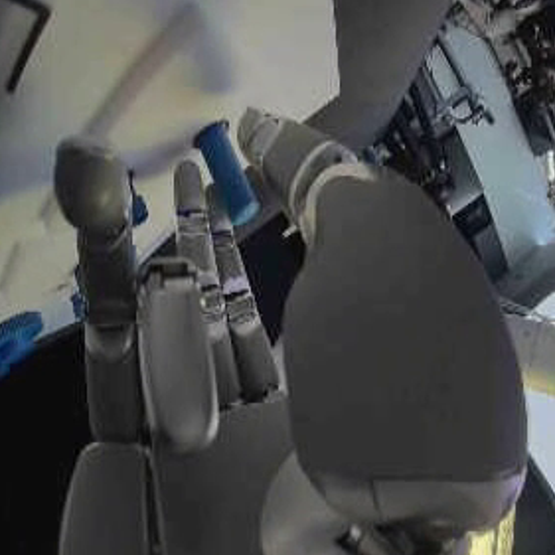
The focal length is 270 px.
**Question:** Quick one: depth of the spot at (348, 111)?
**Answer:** 27.2 cm

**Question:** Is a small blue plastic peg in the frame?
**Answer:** yes

